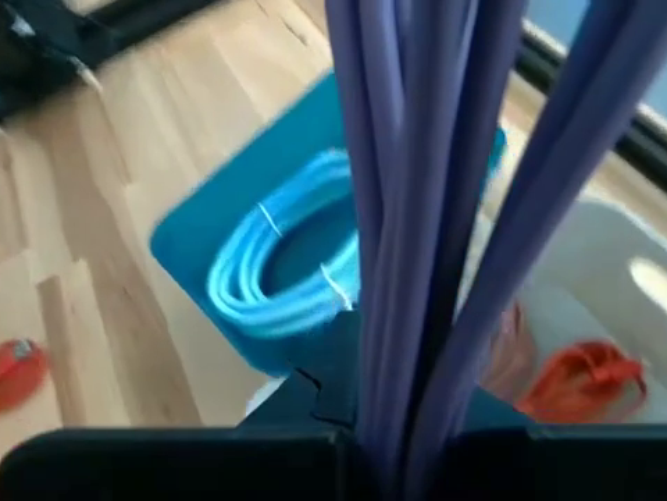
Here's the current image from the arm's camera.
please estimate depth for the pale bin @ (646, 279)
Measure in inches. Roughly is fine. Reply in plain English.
Seen from the camera, the pale bin @ (646, 279) lies at a depth of 8 inches.

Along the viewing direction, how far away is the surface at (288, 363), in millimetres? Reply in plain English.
From the lens, the surface at (288, 363) is about 221 millimetres away.

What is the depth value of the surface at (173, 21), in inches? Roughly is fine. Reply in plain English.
From the viewpoint of this photo, the surface at (173, 21) is 18 inches away.

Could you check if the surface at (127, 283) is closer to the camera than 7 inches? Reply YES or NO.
NO

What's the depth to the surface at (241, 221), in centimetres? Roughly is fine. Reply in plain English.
The surface at (241, 221) lies at roughly 29 centimetres from the camera.

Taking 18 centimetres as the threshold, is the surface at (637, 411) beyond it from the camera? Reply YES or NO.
YES

